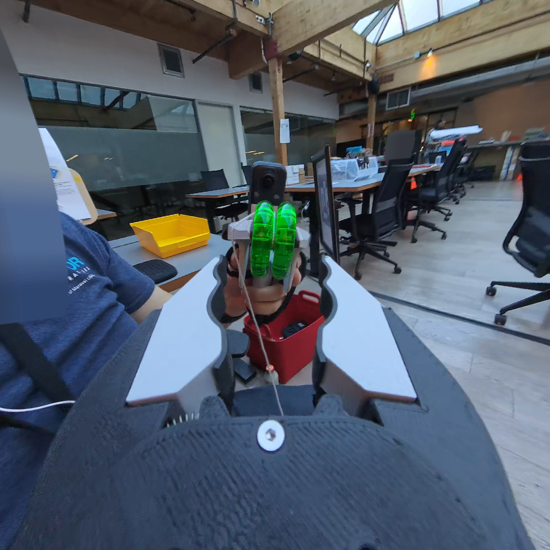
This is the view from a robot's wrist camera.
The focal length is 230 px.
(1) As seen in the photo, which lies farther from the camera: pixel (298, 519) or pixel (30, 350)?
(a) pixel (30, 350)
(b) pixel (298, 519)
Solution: (a) pixel (30, 350)
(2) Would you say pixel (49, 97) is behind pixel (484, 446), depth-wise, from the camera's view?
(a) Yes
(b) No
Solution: (a) Yes
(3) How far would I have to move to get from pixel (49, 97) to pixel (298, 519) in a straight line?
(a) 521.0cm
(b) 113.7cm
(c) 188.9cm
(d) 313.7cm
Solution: (a) 521.0cm
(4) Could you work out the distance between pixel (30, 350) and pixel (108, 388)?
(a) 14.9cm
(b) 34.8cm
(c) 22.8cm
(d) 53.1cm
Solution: (c) 22.8cm
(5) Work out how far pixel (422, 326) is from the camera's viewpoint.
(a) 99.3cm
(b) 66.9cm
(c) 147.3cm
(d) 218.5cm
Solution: (c) 147.3cm
